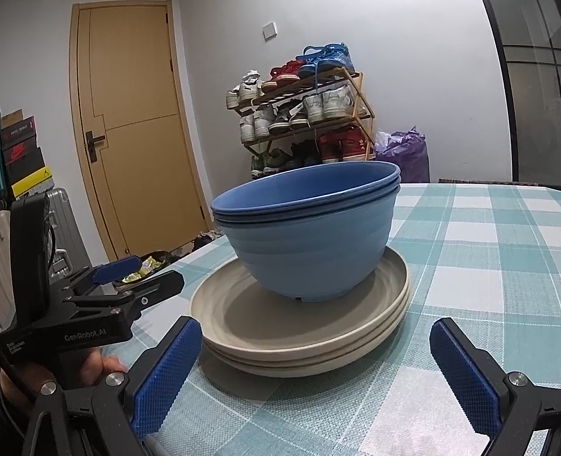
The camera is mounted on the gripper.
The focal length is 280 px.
When point (x=320, y=289) and point (x=136, y=75) are compared by camera distance, the farther is point (x=136, y=75).
Along the camera's viewing axis, point (x=323, y=246) is 18.7 cm out.
As for point (x=376, y=135) and point (x=313, y=399), the farther away is point (x=376, y=135).
Of point (x=476, y=375) and point (x=469, y=135), the more distant from the viewpoint is point (x=469, y=135).
